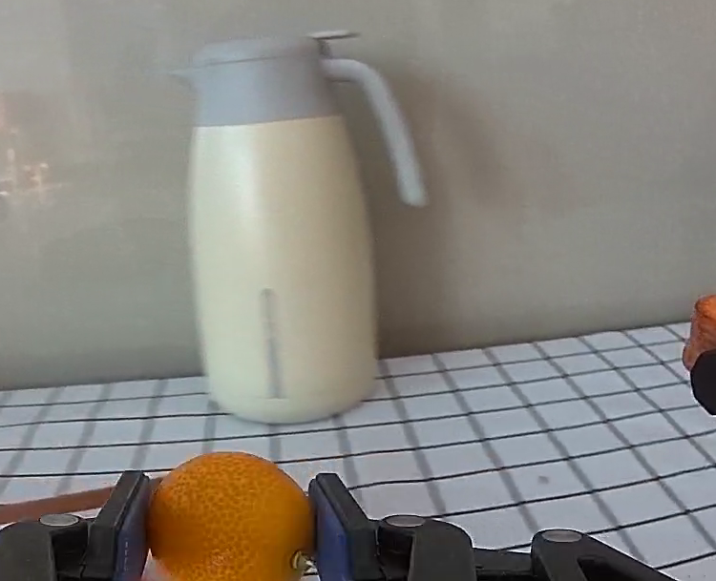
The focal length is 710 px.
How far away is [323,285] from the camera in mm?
491

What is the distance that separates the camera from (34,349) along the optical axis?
61.4 cm

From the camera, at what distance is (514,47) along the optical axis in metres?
0.602

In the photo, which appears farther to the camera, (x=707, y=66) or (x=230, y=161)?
(x=707, y=66)

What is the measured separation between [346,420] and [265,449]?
6.8 centimetres

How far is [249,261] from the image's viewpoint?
0.477 meters

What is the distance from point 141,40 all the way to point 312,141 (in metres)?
0.206

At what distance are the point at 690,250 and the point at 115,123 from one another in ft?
1.849

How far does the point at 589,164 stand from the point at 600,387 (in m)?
0.215

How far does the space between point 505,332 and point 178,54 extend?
0.387 metres

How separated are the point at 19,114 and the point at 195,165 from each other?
0.669 ft

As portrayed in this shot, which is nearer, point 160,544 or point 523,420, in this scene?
point 160,544

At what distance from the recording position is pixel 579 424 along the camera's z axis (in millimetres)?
488

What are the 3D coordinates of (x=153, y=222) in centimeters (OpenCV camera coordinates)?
(-17.7, -6.0, 60.1)

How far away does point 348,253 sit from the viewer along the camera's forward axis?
0.504m

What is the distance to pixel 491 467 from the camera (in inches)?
17.43

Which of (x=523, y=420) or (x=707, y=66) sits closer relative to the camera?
(x=523, y=420)

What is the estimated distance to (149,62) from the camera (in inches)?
22.30

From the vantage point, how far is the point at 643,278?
0.672 meters

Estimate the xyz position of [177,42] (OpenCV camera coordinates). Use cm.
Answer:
(-14.7, -21.2, 56.6)

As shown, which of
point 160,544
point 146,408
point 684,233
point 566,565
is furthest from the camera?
point 684,233

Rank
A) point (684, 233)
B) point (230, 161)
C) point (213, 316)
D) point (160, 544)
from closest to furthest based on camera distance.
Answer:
point (160, 544) → point (230, 161) → point (213, 316) → point (684, 233)

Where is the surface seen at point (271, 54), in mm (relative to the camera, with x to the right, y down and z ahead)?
(-53, -157, 454)
